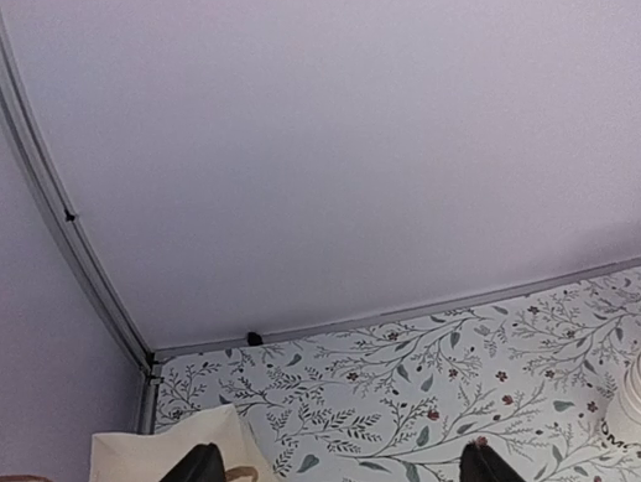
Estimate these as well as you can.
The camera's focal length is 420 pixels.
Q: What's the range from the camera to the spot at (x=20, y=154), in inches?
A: Its depth is about 16.2 inches.
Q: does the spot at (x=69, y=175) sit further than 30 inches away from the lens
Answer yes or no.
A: no
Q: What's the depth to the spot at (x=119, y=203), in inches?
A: It's about 19.6 inches away.
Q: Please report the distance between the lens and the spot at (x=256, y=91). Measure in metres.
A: Close to 0.440 metres.
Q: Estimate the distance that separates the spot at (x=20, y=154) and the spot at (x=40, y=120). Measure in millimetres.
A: ~46 millimetres
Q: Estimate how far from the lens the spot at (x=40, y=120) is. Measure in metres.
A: Maybe 0.417 metres.
